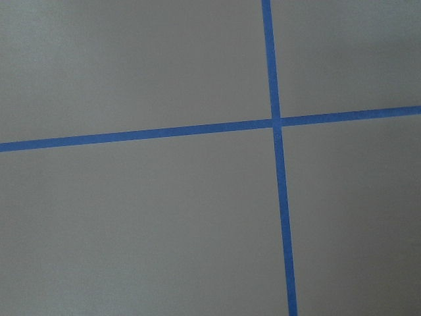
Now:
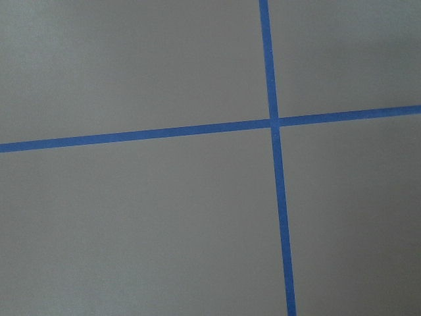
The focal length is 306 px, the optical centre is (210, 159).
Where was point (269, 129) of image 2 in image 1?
[271, 129]
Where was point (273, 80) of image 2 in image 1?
[275, 80]
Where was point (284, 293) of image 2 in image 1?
[285, 294]
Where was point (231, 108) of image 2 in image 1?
[233, 108]
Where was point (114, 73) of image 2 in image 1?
[116, 72]
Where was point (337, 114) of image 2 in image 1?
[339, 114]
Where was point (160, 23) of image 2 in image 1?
[162, 22]
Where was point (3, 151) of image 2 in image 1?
[5, 150]
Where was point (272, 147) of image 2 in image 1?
[274, 147]
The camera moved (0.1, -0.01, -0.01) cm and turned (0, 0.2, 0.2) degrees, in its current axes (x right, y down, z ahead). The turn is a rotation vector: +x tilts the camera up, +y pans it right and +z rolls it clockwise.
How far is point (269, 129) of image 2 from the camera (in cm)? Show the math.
Same point in image 1: (271, 129)
Lens distortion: small
Without the rotation = (271, 129) rotated by (0, -0.2, -0.2) degrees = (270, 129)
Parallax in x = 270 − 269 = 1 px, too small to triangulate
Depth by eye ≈ 34.8 cm
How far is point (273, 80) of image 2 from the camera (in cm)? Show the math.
Same point in image 1: (275, 80)
Lens distortion: small
Without the rotation = (275, 80) rotated by (0, -0.2, -0.2) degrees = (274, 80)
Parallax in x = 274 − 273 = 1 px, too small to triangulate
Depth by eye ≈ 34.7 cm
